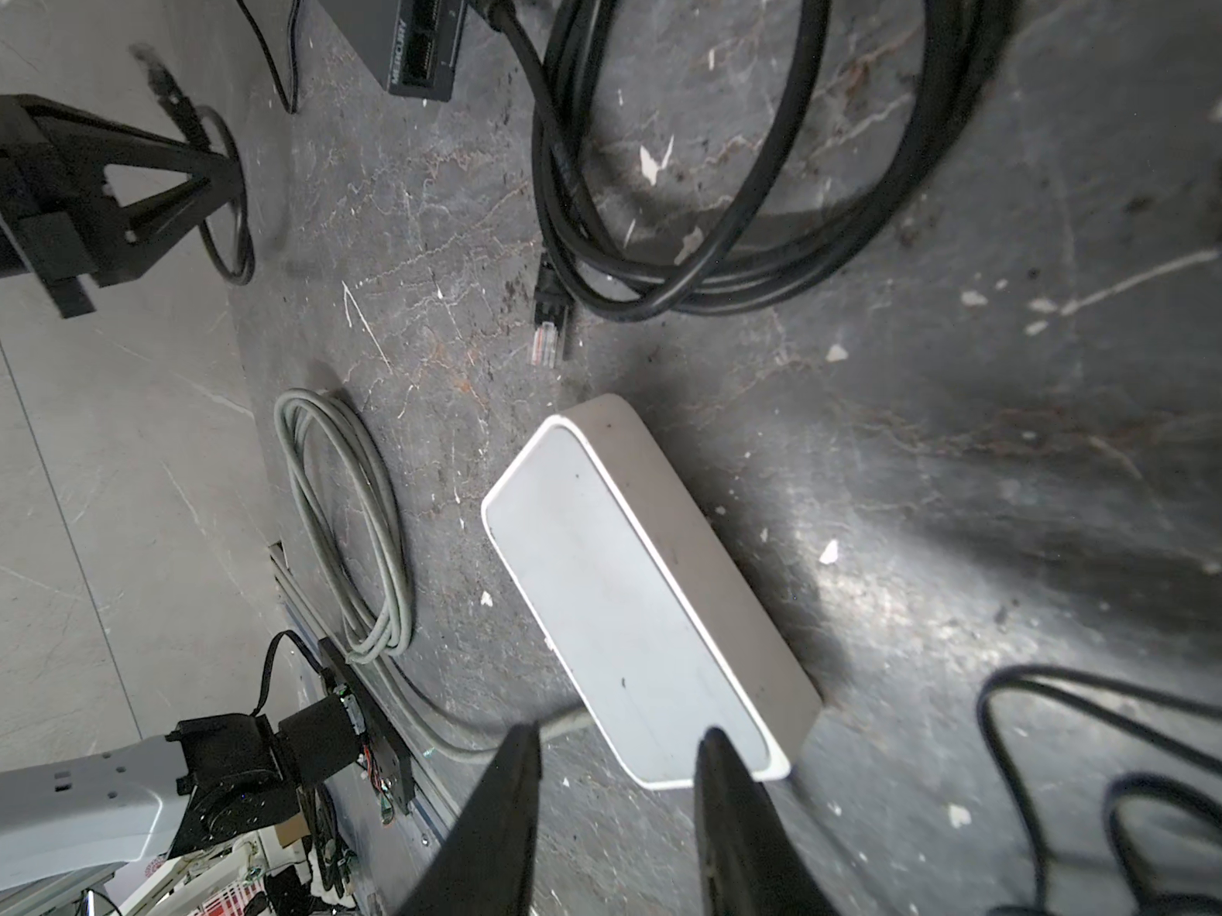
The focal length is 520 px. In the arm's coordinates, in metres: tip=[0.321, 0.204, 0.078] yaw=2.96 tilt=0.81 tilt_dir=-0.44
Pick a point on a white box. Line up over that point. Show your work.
White box: pixel (667, 643)
Spot straight below the gripper: (788, 602)
Offset right in the image ~ -0.022 m
Offset up in the image ~ -0.011 m
Image right, in the arm's axes = (cos(yaw), sin(yaw)) = (cos(2.96), sin(2.96)) = (-0.984, 0.181)
Image up, in the arm's axes = (-sin(yaw), cos(yaw)) = (-0.181, -0.984)
Move = offset right * image right + offset up * image up = -0.022 * (-0.984, 0.181) + (-0.011) * (-0.181, -0.984) = (0.024, 0.007) m
Goal = tip + move = (0.321, 0.204) + (0.024, 0.007) = (0.345, 0.211) m
Length of the move = sqrt(0.024**2 + 0.007**2) = 0.025 m
Lined up before the move (within 0.02 m)? 0.025 >= 0.02, so no
